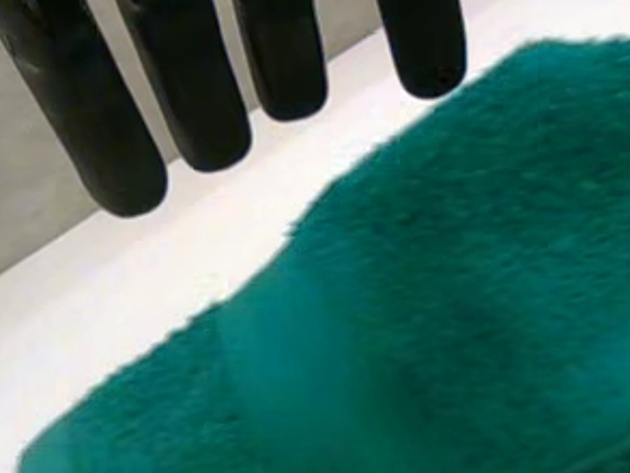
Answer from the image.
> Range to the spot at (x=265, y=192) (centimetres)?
The spot at (x=265, y=192) sits about 45.8 centimetres away.
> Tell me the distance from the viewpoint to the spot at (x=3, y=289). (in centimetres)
It's about 58.5 centimetres away.
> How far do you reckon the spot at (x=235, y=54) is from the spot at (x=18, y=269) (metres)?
approx 0.241 metres
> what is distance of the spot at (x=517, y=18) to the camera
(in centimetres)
Somewhere near 52.5 centimetres.
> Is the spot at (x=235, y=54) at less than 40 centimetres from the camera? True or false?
False
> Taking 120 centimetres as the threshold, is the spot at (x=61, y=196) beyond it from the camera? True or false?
False
